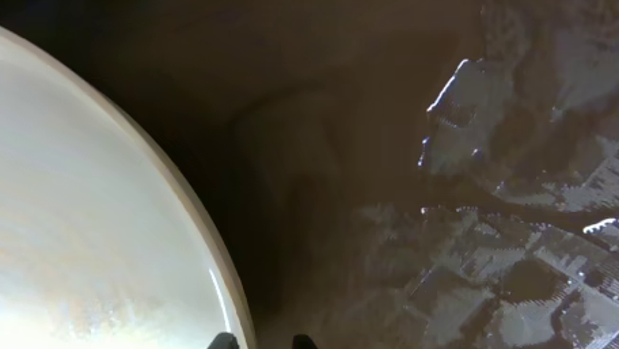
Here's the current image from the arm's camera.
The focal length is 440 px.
Looking at this photo, what's the depth of pixel [98, 291]?
11.2 centimeters.
Could you tell me how far apart pixel [98, 291] and pixel [455, 245] really are?
9.1 centimeters.
What is the distance between the camera and pixel [455, 245]?
10.1 centimeters.
